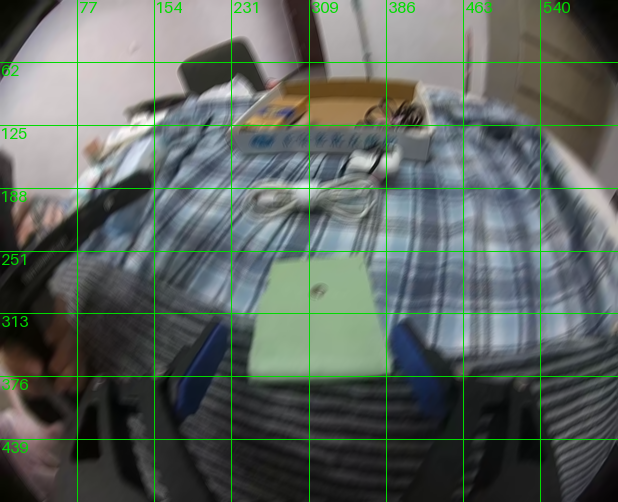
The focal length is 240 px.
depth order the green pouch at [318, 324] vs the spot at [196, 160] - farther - the spot at [196, 160]
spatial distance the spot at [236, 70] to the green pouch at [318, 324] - 119.6 cm
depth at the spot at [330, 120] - 30.0 cm
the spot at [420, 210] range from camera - 18.8 cm
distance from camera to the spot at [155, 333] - 13.9 cm
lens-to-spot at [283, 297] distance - 14.0 cm
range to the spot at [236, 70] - 81.4 cm
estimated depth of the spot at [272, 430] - 9.7 cm
